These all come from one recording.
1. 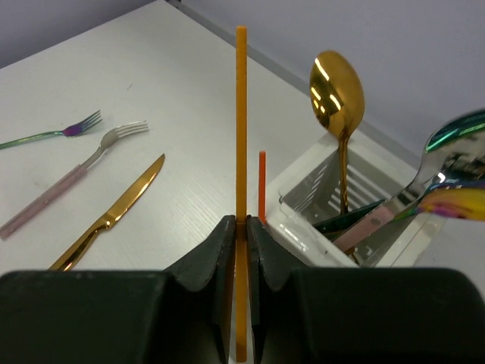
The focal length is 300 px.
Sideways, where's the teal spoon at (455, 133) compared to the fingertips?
Should be 4.4 in to the right.
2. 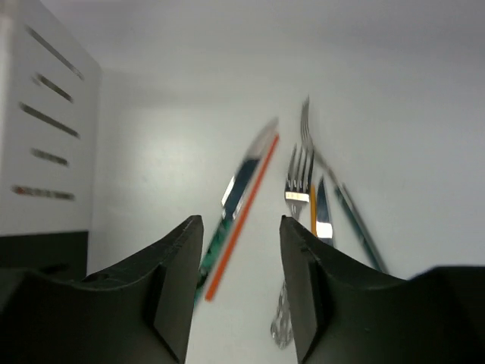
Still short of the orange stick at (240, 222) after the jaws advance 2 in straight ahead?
Yes.
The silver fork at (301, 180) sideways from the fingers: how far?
It's 2.5 in to the right.
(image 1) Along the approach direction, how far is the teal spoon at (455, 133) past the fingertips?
About 1.5 in along the axis.
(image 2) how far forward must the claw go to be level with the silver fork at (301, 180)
5.0 in from the fingertips.
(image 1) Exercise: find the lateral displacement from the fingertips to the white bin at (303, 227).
Probably 1.7 in to the right.
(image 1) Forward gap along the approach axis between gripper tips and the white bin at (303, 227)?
Roughly 1.0 in ahead of the tips.
